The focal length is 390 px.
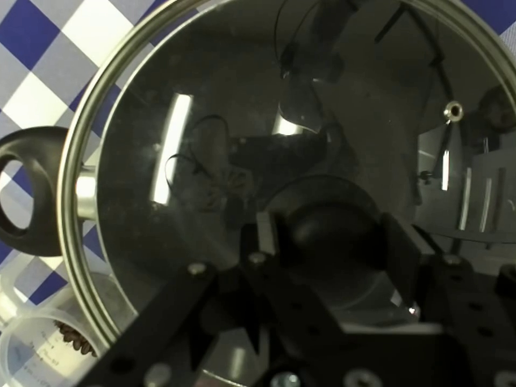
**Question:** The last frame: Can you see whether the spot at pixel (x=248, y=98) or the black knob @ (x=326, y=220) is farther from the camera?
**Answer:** The farther one is the spot at pixel (x=248, y=98).

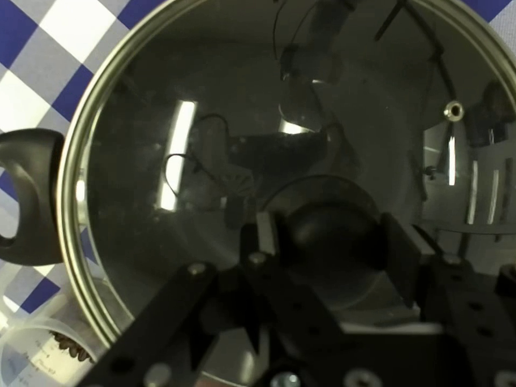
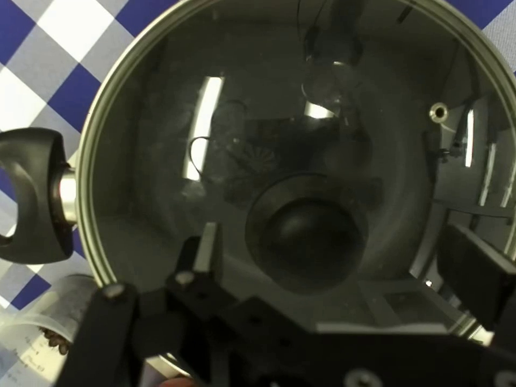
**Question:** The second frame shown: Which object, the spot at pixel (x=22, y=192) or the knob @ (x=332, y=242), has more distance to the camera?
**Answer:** The spot at pixel (x=22, y=192) is further away.

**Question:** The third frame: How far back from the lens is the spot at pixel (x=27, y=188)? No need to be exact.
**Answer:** It's 22 cm away.

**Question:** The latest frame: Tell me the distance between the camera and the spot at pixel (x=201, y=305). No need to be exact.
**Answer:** It's about 10 cm away.

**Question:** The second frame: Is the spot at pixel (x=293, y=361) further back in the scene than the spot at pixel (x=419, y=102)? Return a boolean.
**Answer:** False

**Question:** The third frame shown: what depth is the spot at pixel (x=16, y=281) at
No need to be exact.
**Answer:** Maybe 36 cm.

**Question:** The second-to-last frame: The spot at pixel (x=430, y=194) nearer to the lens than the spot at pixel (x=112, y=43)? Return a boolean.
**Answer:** True

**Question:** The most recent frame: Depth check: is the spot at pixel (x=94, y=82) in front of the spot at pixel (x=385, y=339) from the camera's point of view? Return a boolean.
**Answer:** False

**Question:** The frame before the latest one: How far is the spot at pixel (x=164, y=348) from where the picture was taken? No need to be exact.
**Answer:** 9 cm, roughly.

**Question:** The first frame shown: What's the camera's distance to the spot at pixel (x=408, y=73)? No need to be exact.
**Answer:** About 20 cm.

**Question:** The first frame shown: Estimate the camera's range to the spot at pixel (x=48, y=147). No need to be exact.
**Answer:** 23 cm from the camera.

